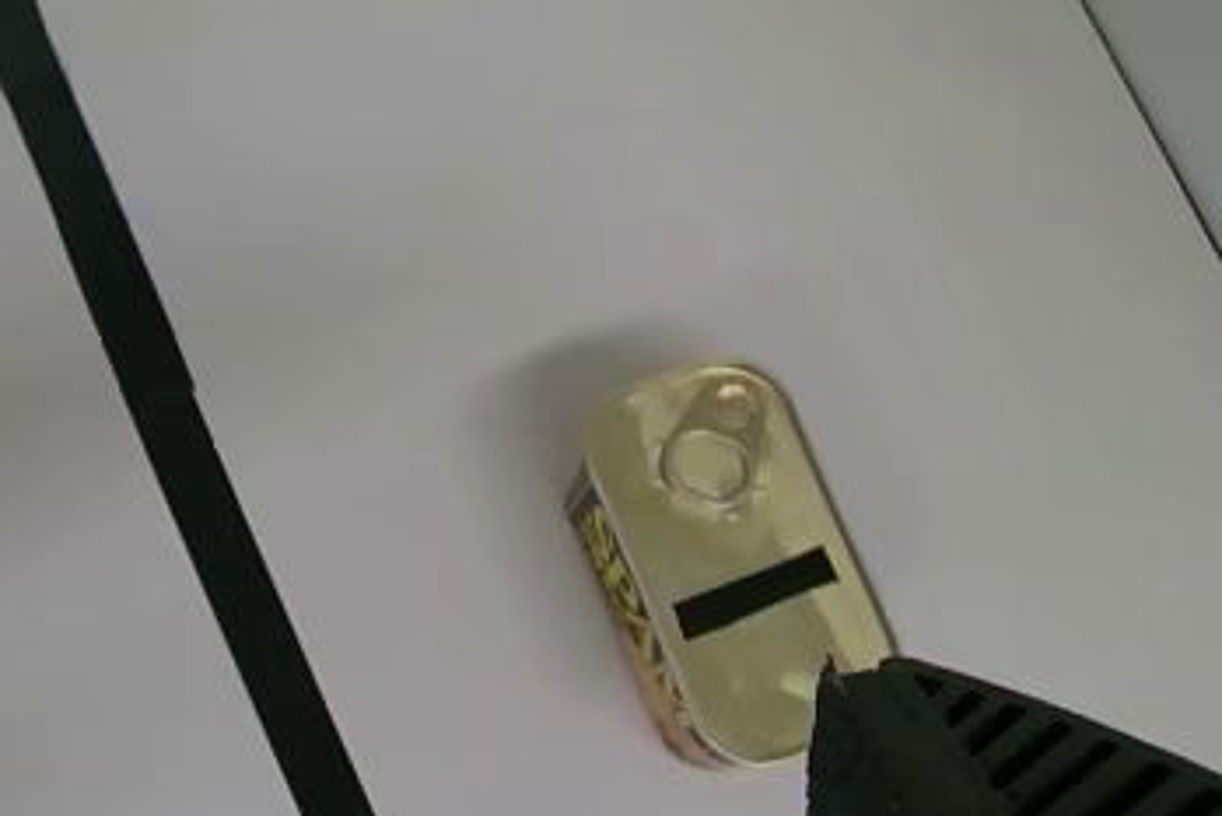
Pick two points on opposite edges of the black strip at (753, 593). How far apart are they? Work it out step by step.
True span: about 4.0 cm
Endpoints: (682, 622), (828, 563)
Span in the image = sqrt((828 - 682)^2 + (622 - 563)^2) = 157 px
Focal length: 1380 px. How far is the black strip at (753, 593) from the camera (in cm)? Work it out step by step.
Distance = focal length * true span / span in the image = 1380 * 4.0 / 157 = 35.2 cm
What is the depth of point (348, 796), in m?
0.372
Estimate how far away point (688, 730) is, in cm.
35.0
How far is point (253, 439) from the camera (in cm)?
38.8
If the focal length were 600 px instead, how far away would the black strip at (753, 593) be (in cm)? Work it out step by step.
Distance = focal length * true span / span in the image = 600 * 4.0 / 157 = 15.3 cm
